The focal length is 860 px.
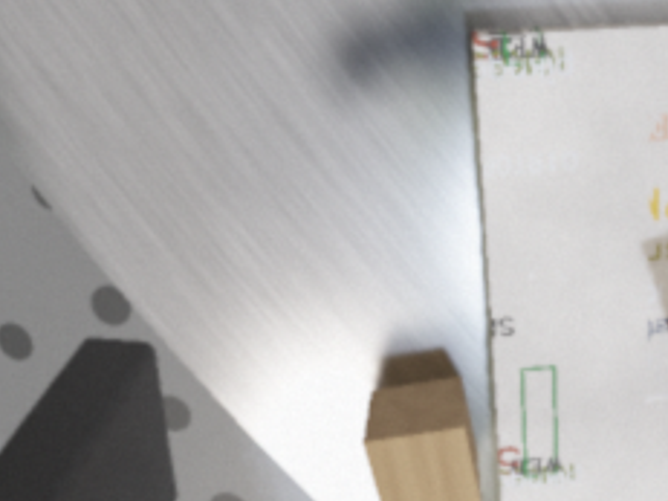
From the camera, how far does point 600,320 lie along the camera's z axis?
0.22 meters

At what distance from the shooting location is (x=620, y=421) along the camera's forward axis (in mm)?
228

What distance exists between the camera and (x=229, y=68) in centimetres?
21.8

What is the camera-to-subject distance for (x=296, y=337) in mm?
244

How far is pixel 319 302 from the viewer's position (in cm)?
23.9

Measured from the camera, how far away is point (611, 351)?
0.723 feet

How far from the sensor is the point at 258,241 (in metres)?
0.23

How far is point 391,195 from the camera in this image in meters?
0.23

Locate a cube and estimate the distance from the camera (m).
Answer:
(420, 450), 0.221 m

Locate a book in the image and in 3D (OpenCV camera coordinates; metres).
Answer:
[652, 236], at (0.081, -0.003, 0.208)

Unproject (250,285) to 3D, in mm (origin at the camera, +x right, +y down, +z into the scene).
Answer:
(-23, 10, 240)
